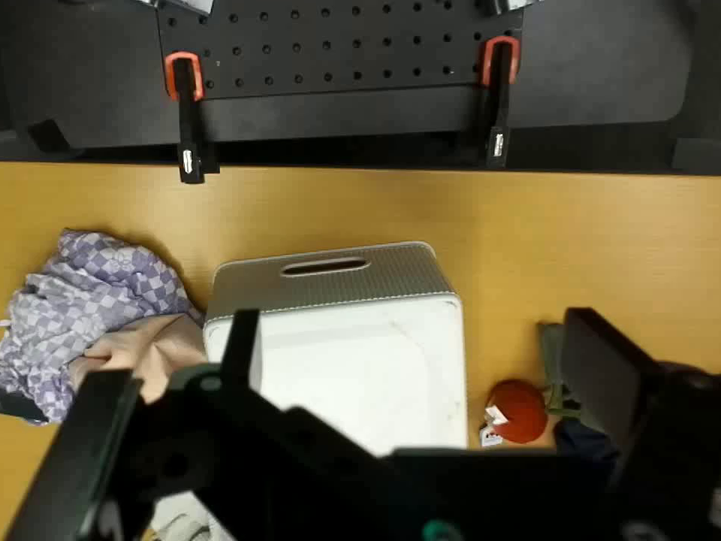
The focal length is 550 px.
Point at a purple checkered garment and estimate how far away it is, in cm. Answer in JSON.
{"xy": [104, 284], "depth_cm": 65.7}
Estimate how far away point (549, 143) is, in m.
1.449
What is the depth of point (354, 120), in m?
0.645
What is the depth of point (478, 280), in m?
0.721
